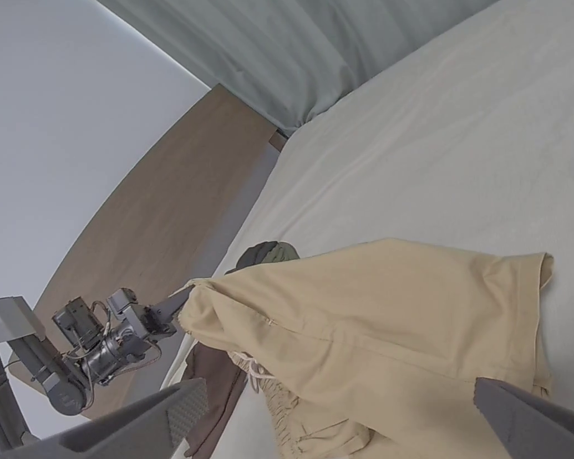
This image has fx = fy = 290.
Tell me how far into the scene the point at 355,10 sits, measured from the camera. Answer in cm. 92.7
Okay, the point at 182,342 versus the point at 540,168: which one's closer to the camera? point at 540,168
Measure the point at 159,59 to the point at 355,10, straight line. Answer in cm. 100.3
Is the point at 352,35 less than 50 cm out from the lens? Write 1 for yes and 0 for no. 0
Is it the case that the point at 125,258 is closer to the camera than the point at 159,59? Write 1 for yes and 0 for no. 1
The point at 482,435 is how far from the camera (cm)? 14.9
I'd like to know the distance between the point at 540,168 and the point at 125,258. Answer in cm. 113.9
